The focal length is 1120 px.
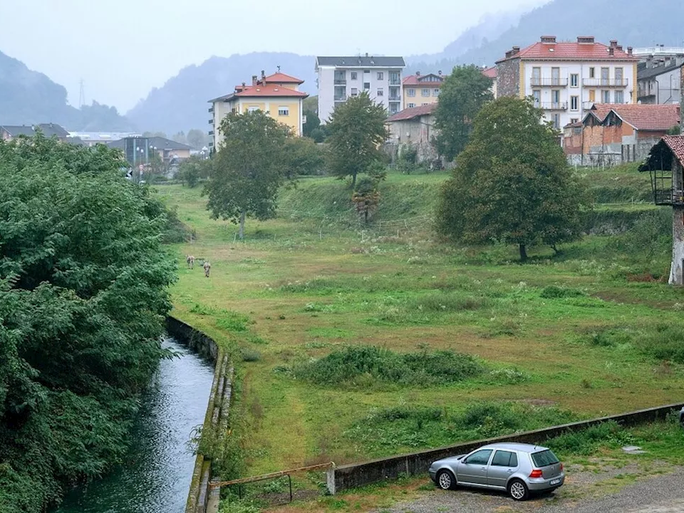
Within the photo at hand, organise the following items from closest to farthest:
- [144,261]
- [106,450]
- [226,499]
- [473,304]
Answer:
1. [226,499]
2. [106,450]
3. [144,261]
4. [473,304]

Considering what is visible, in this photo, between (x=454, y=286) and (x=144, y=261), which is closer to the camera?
(x=144, y=261)

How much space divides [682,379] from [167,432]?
19.0 metres

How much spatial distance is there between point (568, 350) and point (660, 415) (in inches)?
581

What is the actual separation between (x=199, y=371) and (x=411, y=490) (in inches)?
960

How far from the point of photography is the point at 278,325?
5824 cm

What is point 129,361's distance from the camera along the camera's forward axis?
39.1 metres

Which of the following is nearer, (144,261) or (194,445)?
(194,445)

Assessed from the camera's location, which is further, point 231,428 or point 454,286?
point 454,286

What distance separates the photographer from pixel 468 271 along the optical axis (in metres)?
78.6

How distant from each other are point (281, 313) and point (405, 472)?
34.4m

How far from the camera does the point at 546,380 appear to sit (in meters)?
42.1

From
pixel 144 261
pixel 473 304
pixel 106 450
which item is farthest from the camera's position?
pixel 473 304

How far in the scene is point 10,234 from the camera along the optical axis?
37.4m

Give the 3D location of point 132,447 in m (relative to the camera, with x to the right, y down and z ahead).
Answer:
(-6.64, 6.07, 35.75)

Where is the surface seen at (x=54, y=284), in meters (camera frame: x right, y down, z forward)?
(-9.78, 0.96, 38.36)

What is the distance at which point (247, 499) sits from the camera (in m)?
27.1

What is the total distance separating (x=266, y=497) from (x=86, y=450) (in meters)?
7.35

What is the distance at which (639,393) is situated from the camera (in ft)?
129

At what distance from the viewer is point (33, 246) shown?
3840 cm

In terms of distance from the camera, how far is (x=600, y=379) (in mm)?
41993

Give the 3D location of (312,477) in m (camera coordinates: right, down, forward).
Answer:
(-0.75, 5.63, 28.72)

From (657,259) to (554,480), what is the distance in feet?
161
